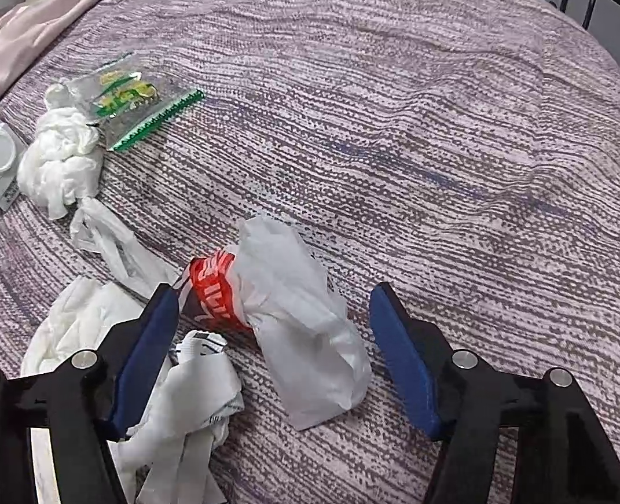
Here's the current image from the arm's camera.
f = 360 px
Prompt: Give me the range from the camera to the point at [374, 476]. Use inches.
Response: 4.7 in

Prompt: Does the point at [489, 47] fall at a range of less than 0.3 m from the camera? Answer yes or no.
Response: yes

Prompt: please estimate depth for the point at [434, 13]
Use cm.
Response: 17.6 cm

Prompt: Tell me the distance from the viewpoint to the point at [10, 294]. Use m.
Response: 0.147 m

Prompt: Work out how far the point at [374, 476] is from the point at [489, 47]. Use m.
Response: 0.215 m

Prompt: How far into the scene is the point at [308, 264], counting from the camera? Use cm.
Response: 10.7 cm

